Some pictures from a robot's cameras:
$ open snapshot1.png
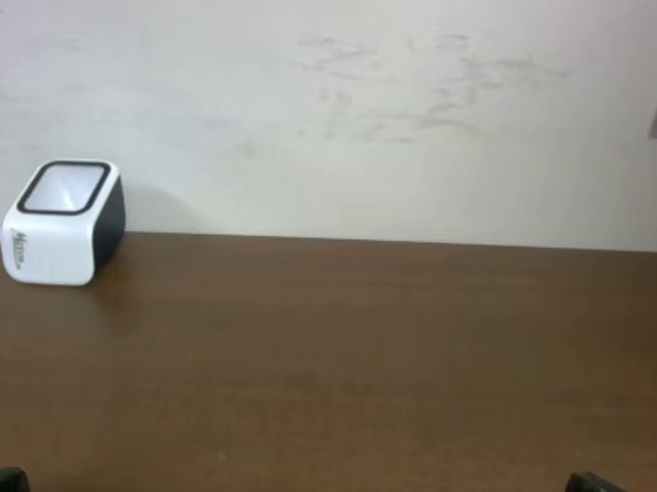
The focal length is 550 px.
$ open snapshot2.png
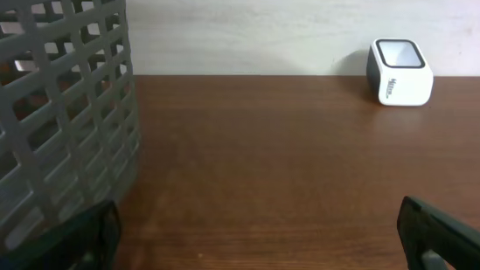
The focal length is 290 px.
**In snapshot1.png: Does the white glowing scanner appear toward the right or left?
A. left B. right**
A. left

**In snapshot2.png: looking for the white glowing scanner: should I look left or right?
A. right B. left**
A. right

